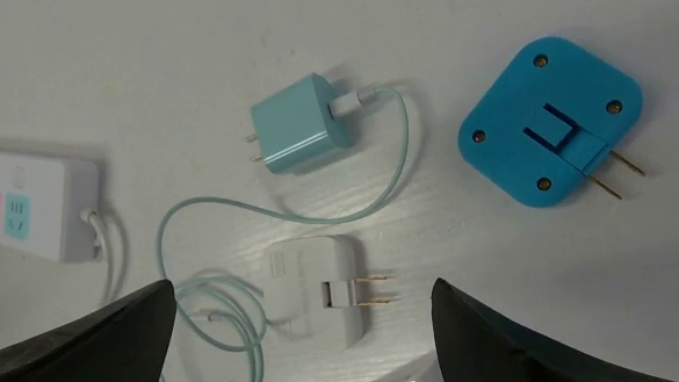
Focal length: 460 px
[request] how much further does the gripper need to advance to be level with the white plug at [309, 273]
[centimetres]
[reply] 6.6 centimeters.
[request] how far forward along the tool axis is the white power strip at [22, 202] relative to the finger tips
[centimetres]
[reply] 16.4 centimeters.
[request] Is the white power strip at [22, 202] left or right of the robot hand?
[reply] Left.
